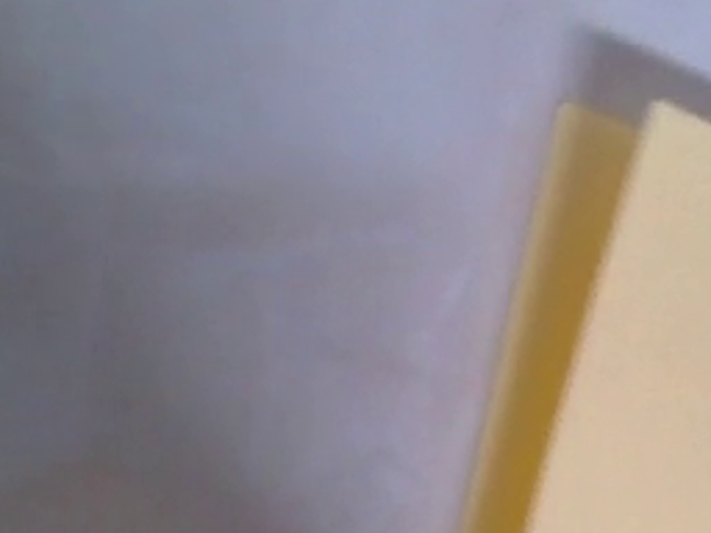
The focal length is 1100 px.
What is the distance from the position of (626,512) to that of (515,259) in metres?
0.026

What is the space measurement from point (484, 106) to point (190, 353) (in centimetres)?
3.3

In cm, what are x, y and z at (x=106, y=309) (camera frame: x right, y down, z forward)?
(-1.6, 0.3, 7.4)

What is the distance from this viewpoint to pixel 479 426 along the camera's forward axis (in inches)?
3.96

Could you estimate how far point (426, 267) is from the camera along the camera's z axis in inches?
3.64

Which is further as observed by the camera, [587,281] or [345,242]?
[587,281]

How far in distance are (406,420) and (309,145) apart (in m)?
0.026

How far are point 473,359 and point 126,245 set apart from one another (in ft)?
0.120

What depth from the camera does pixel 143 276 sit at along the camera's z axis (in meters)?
0.075

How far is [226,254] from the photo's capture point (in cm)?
7.9

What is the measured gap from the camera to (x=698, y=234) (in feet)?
0.318

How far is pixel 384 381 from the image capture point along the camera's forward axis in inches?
3.61

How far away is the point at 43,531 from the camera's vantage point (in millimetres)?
73

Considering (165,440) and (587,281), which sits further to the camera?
(587,281)

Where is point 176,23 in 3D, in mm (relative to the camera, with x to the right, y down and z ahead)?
(-11, -15, 74)

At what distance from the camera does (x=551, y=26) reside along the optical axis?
0.097 m

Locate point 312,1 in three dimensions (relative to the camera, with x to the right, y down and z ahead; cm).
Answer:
(-0.3, -1.8, 8.0)

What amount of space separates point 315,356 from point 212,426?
1.0 centimetres

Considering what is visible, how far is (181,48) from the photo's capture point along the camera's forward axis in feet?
0.244

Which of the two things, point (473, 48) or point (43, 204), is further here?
point (473, 48)
